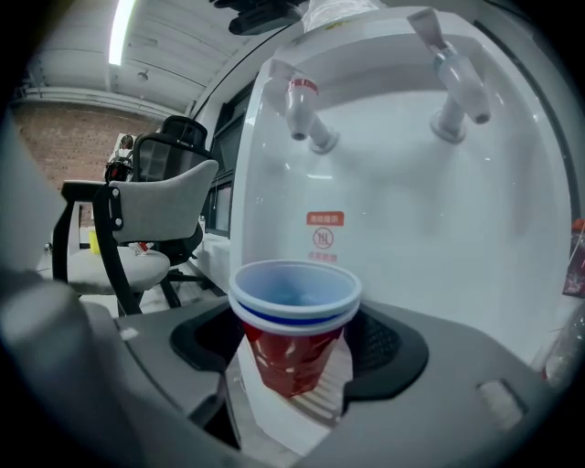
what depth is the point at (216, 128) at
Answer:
Around 164.2cm
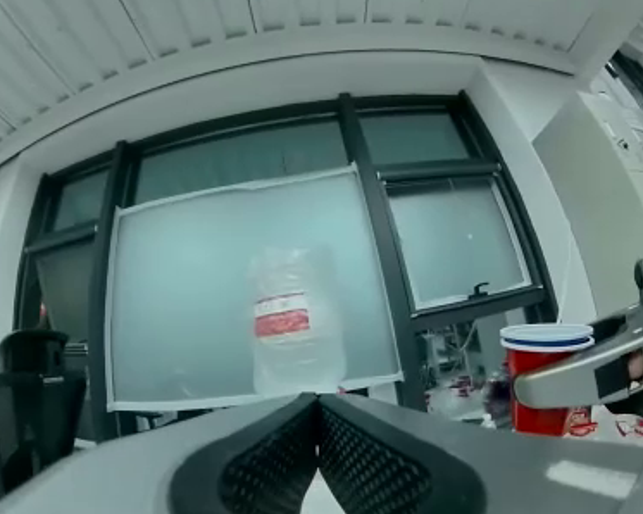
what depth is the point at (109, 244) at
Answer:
Around 132.7cm
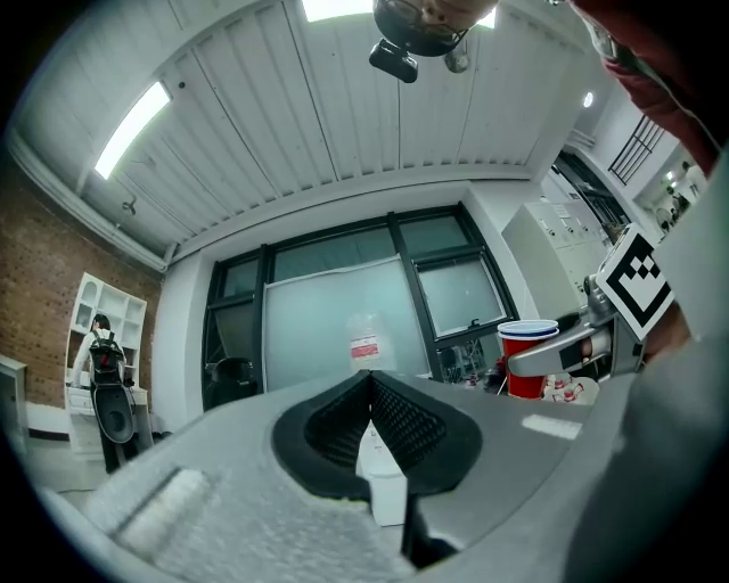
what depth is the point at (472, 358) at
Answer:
Around 157.3cm
